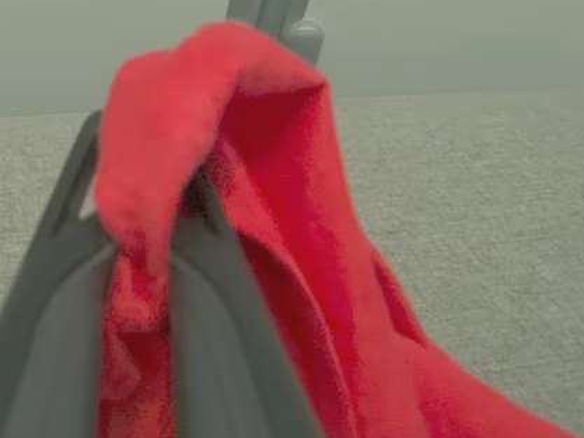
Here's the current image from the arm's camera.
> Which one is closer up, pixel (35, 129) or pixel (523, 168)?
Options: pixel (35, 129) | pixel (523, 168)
pixel (35, 129)
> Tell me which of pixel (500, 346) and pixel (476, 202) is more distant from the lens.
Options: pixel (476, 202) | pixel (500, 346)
pixel (476, 202)
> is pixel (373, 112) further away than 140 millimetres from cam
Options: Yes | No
Yes
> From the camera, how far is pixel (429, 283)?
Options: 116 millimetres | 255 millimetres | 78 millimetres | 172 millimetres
255 millimetres
